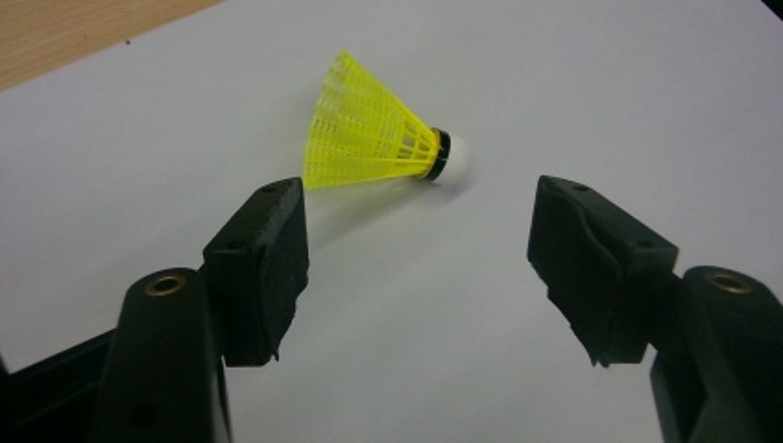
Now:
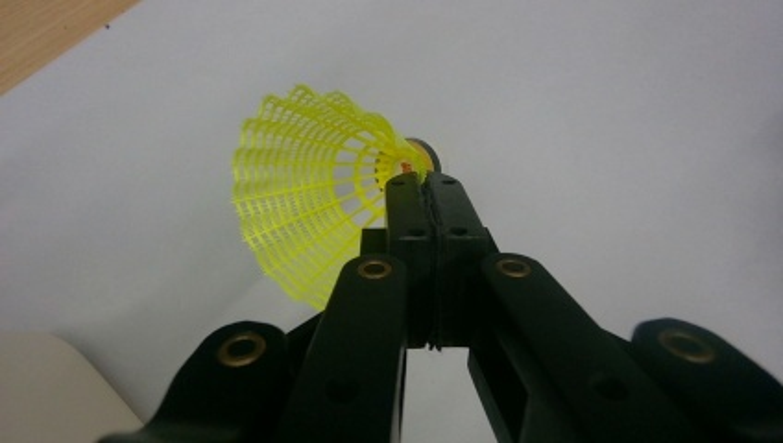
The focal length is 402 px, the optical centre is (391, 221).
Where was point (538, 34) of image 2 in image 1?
[582, 121]
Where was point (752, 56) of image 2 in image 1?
out of view
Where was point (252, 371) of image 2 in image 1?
on the gripper
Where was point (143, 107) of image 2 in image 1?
[145, 132]
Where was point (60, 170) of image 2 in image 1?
[33, 187]
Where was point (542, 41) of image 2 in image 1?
[585, 129]
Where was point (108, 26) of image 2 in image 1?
[128, 42]
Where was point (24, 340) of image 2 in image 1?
out of view
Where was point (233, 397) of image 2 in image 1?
on the gripper
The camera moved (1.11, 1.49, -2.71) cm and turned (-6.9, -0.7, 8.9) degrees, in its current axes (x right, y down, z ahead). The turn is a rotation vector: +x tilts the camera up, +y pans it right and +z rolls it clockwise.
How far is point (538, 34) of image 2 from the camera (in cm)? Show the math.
In image 1: (582, 121)
Lens distortion: small
With the camera's turn undone = (582, 121) rotated by (6.9, 0.7, -8.9) degrees = (574, 36)
Shift in x = 574 - 538 = 36 px
Pixels from centre = 574 - 391 = 183 px
Depth = (focal length * move right - pixels from centre * move ahead) / shift = (402 * 1.11 - 183 * (-2.71)) / 36 = (446.22 - (-495.93)) / 36 = 942.15 / 36 = 26.2 cm
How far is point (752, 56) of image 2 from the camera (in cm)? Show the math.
In image 1: out of view, so can't triangulate
Depth ≈ 27.6 cm
